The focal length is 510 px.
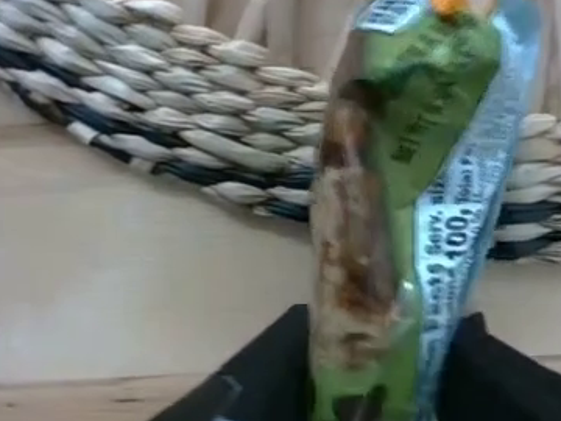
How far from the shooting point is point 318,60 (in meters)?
0.091

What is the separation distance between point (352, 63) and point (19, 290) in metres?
0.091

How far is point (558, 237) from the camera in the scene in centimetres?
9.3

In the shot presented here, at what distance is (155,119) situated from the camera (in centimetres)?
10.0

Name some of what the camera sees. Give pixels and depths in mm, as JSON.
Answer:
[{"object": "woven mat", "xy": [55, 88], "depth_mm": 101}, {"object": "green-wrapped bar", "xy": [405, 189], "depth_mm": 65}]

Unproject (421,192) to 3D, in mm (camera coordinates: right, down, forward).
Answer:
(18, -2, 65)

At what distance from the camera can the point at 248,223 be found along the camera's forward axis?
0.104 m

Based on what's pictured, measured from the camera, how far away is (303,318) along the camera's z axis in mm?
97

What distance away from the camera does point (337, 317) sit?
0.070 metres

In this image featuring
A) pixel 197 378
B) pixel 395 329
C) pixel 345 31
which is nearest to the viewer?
pixel 395 329

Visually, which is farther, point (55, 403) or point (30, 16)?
point (55, 403)

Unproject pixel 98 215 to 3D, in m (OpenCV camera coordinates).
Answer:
(-0.037, 0.001, 0.108)

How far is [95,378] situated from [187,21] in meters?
0.080

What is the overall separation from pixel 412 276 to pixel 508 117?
0.080ft

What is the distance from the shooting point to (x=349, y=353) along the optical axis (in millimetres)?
71

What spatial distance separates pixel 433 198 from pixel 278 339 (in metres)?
0.038

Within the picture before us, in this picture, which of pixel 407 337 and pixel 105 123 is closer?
pixel 407 337

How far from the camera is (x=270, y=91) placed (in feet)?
0.308
